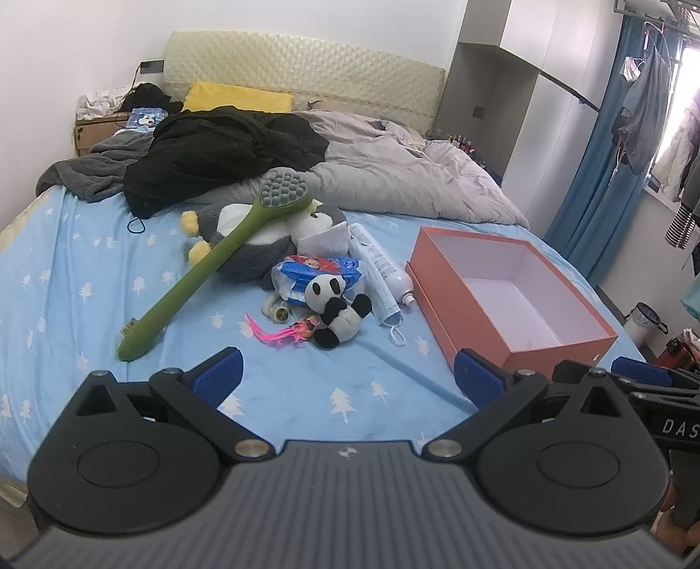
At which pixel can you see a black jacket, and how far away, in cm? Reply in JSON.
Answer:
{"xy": [218, 149], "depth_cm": 69.2}

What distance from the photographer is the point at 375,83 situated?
188.1 cm

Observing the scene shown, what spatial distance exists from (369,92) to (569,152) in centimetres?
157.0

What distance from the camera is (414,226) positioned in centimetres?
90.2

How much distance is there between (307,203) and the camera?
59.6 cm

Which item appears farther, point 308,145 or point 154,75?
point 154,75

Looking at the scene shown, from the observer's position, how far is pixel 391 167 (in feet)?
3.300

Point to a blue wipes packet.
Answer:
(317, 271)

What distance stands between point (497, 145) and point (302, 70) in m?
1.426

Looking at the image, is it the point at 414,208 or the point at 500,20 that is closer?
the point at 414,208

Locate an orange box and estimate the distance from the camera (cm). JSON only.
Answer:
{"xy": [508, 288], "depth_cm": 74.4}

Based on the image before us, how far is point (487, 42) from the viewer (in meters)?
1.500

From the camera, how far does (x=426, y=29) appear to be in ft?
5.717

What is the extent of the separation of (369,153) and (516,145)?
1.328m

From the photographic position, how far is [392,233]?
836mm

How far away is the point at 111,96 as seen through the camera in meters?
1.328

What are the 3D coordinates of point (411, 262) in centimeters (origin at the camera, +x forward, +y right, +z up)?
(68.0, 12.8, 2.4)

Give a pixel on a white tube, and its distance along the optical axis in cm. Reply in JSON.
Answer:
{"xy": [380, 267], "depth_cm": 62.7}

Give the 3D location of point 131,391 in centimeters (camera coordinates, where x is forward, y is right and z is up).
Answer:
(7.6, -6.4, -3.5)

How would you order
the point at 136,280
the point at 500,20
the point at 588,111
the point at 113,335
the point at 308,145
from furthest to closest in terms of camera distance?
the point at 588,111 > the point at 500,20 > the point at 308,145 > the point at 136,280 > the point at 113,335

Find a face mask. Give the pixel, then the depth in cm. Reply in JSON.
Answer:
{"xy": [389, 312], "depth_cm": 54.8}

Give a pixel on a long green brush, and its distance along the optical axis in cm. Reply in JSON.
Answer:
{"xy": [210, 271], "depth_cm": 47.9}

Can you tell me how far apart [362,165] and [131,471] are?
0.993 m
